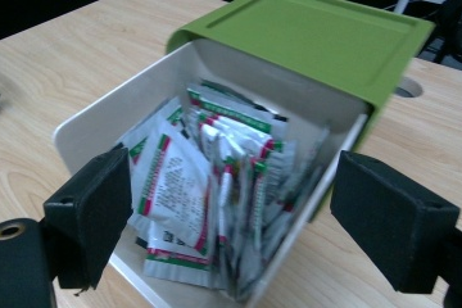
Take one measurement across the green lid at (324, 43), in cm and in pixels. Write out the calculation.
Actual size ≈ 13.6 cm
Endpoints: (209, 13), (405, 65)
Apparent size = √((405 - 209)² + (65 - 13)²) = 203 px
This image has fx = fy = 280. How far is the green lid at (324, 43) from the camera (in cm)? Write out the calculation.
Distance = focal length · actual size / apparent size = 280 · 13.6 / 203 = 18.8 cm
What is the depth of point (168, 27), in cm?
47.5
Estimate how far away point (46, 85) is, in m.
0.37
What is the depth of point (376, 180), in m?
0.08
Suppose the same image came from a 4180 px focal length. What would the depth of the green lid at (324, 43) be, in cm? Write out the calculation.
Distance = focal length · actual size / apparent size = 4180 · 13.6 / 203 = 280.0 cm
